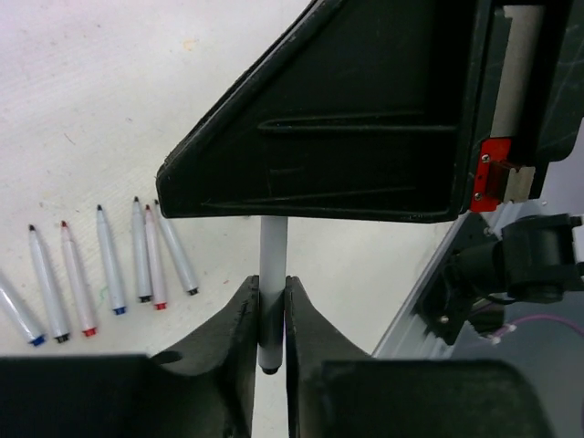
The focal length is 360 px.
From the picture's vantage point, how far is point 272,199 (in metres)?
0.099

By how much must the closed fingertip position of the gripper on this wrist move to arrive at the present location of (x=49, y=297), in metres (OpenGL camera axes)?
(-0.170, -0.029, -0.104)

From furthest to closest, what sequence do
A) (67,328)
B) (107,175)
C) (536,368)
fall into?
(536,368), (107,175), (67,328)

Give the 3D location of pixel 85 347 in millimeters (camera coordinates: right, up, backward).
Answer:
(-156, -92, -258)

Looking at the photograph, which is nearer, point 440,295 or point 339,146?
point 339,146

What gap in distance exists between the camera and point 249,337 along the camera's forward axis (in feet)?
0.272

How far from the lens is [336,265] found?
387 millimetres

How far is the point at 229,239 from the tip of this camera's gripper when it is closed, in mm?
193

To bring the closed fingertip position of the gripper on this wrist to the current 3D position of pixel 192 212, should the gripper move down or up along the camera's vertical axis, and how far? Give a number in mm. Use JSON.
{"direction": "up", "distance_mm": 27}

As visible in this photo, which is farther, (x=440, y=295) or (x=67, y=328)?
(x=440, y=295)

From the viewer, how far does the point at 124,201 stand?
0.968ft

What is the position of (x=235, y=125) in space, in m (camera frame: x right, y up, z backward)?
(-0.016, 0.025, -0.092)

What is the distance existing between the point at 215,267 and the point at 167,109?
15.6 centimetres

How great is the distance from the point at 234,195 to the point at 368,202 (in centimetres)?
3.7

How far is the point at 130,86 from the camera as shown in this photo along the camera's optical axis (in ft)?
1.050

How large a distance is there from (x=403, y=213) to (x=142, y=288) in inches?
9.70

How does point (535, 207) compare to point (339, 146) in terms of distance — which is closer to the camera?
point (339, 146)

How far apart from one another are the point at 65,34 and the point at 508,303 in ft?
1.699

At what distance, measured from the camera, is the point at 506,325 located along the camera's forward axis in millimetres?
494

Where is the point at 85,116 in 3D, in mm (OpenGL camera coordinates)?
(-178, 89, -296)

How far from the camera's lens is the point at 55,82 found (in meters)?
0.290

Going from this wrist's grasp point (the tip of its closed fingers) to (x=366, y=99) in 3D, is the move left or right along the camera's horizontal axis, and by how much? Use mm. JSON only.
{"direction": "right", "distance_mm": 26}

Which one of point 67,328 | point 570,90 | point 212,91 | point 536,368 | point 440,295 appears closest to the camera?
point 570,90

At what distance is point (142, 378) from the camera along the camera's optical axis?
0.105 ft

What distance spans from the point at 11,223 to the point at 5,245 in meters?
0.016

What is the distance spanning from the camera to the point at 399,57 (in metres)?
0.087

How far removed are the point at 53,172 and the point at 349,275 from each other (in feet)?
0.956
